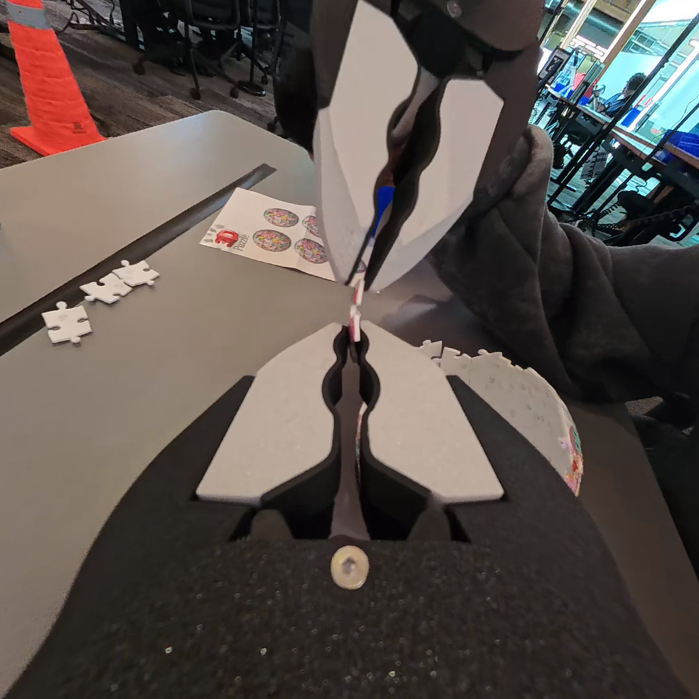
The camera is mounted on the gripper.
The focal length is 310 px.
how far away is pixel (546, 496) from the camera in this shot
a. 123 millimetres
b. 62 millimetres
b
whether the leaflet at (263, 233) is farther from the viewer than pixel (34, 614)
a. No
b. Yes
b
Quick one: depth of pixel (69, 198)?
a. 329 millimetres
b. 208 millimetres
a
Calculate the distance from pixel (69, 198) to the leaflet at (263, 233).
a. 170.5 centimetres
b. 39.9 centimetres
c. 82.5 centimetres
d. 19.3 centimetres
d
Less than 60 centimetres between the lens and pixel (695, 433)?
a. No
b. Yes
b
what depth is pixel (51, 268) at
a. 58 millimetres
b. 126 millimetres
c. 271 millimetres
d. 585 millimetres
c
